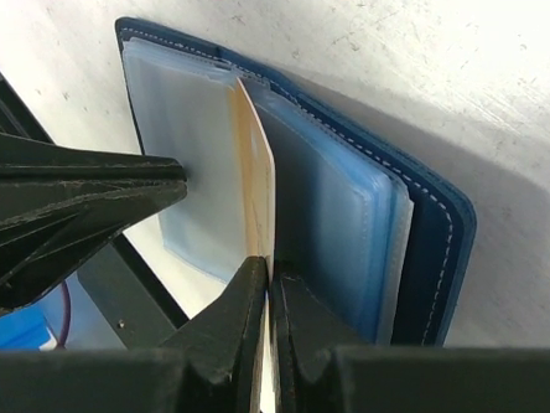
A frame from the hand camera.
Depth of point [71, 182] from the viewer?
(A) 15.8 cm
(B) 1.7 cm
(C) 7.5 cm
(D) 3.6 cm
(A) 15.8 cm
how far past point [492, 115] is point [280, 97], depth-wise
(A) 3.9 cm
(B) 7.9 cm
(A) 3.9 cm
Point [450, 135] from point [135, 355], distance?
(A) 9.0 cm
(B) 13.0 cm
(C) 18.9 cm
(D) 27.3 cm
(A) 9.0 cm
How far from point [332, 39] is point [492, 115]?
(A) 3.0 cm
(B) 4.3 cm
(B) 4.3 cm
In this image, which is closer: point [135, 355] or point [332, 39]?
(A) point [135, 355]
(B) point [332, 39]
(A) point [135, 355]
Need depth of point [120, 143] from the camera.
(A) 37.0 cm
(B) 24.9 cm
(B) 24.9 cm
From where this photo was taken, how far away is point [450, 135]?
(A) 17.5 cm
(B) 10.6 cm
(B) 10.6 cm
